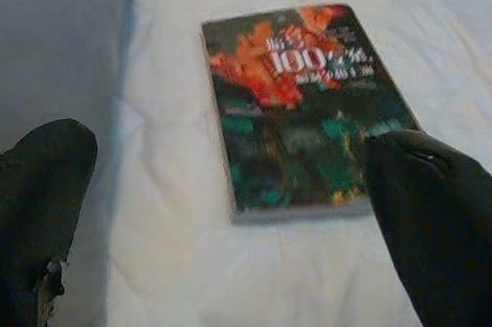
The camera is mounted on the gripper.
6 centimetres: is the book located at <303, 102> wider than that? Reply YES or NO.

YES

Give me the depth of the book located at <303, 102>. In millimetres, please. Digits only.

328

